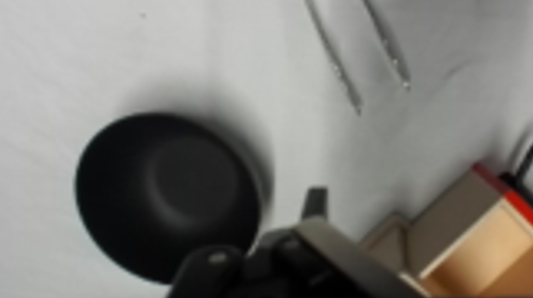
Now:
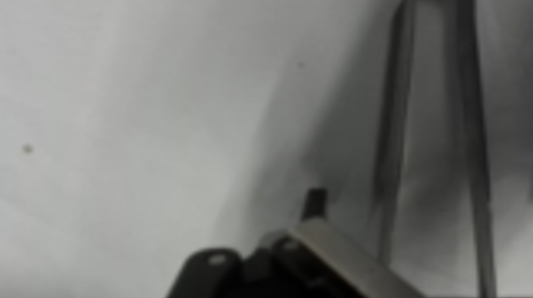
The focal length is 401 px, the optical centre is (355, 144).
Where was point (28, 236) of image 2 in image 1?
[158, 56]
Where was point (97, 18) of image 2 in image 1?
out of view
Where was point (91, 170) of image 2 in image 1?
[171, 15]
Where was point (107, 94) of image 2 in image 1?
out of view
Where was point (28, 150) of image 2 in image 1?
[146, 16]
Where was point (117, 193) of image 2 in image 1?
[185, 22]
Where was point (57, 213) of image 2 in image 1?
[166, 40]
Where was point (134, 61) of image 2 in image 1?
out of view
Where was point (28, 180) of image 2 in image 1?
[150, 30]
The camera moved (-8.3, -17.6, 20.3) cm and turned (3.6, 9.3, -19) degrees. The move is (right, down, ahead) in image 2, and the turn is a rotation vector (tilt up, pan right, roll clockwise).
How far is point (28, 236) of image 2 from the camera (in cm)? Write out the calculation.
Same point in image 1: (158, 56)
Lens distortion: small
Corrected for the turn = (158, 56) rotated by (-3.6, -9.3, 19) degrees = (115, 0)
Disparity in y = 0 - 236 = -236 px
Pixels from centre = 0 - 144 = -144 px
Depth = (focal length * move down - pixels from centre * move ahead) / disparity = (401 * (-17.6) - (-144) * 20.3) / (-236) = (-7057.6 - (-2923.2)) / (-236) = -4134.4 / (-236) = 17.5 cm
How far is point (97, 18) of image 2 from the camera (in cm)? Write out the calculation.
Same point in image 1: out of view, so can't triangulate
Depth by eye: about 15.5 cm
